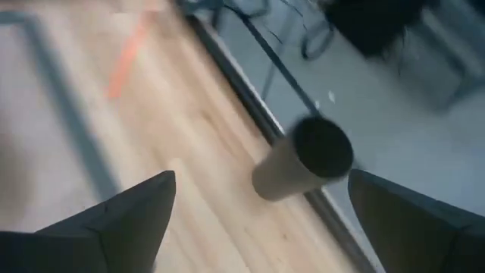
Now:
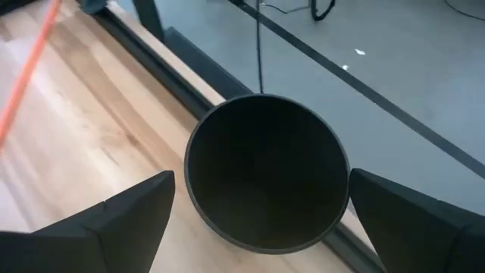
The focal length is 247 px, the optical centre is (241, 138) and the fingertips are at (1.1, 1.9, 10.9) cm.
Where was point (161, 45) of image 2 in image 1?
[229, 53]
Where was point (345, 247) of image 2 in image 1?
[328, 214]
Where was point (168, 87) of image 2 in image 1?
[233, 86]
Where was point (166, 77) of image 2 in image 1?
[233, 78]
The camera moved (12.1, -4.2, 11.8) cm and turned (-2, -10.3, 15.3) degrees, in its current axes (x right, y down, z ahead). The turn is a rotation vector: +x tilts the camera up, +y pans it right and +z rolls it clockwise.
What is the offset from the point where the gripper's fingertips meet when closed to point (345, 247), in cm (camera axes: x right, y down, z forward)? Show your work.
In image 1: (328, 214)
Lens distortion: small
With the camera's turn undone = (328, 214) rotated by (2, 10.3, -15.3) degrees = (398, 177)
Disparity in y = 177 - 247 = -70 px
Pixels from centre = 177 - 138 = 39 px
Depth = (focal length * move down - pixels from centre * move ahead) / disparity = (247 * (-4.2) - 39 * 11.8) / (-70) = (-1037.4 - 460.2) / (-70) = -1497.6 / (-70) = 21.4 cm
Right of the camera: about 9.2 cm
Down from the camera: about 9.5 cm
From the fingertips = (right, down, depth) - fingertips = (9.2, 9.5, 21.4) - (1.1, 1.9, 10.9) = (8.1, 7.6, 10.5) cm
Between the fingers? no
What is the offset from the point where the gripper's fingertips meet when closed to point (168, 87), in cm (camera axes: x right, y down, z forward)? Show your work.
In image 1: (233, 86)
Lens distortion: small
With the camera's turn undone = (233, 86) rotated by (2, 10.3, -15.3) degrees = (262, 75)
Disparity in x = 262 - 168 = 94 px
Pixels from centre = 262 - 241 = 21 px
Depth = (focal length * move right - pixels from centre * move ahead) / disparity = (247 * 12.1 - 21 * 11.8) / 94 = (2988.7 - 247.8) / 94 = 2740.9 / 94 = 29.2 cm
Right of the camera = (x - centre x) * depth / focal length = (168 - 241) * 29.2 / 247 = -8.6 cm
Down from the camera = (y - centre y) * depth / focal length = (87 - 138) * 29.2 / 247 = -6.0 cm
From the fingertips = (right, down, depth) - fingertips = (-8.6, -6.0, 29.2) - (1.1, 1.9, 10.9) = (-9.7, -7.9, 18.3) cm
Between the fingers? no
